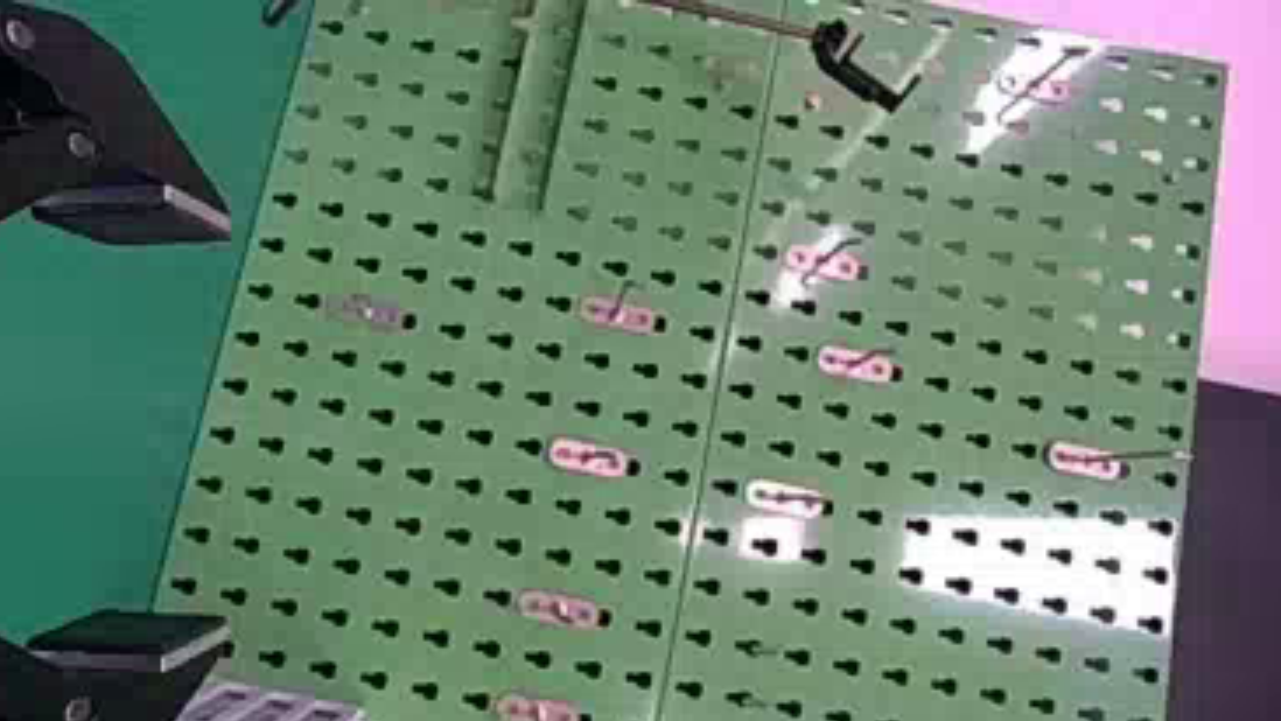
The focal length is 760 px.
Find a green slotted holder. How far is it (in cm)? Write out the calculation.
Position in the image: (869, 673)
Edge pixels: (210, 409), (1189, 437)
Apparent size = sqrt((1189 - 210)^2 + (437 - 409)^2) = 979 px
Physical size: about 99.6 cm
Depth = focal length * physical size / apparent size = 760 * 99.6 / 979 = 77.3 cm
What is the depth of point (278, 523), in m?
0.73
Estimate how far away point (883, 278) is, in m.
0.78
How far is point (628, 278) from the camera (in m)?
0.77
